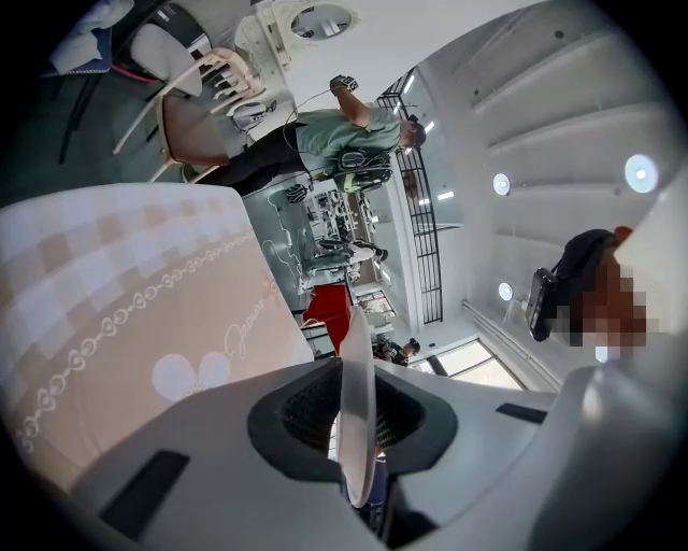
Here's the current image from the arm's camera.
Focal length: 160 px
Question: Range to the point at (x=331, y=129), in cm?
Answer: ~74.9 centimetres.

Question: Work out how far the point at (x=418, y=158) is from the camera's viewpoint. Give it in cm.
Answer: ~401.4 centimetres.

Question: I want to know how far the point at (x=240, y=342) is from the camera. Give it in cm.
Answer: ~26.2 centimetres.

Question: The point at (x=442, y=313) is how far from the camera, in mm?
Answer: ~5078 millimetres.

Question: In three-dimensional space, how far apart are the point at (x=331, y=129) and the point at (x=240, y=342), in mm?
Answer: ~1101 millimetres.

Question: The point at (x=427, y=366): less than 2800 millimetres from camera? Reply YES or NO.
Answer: NO.

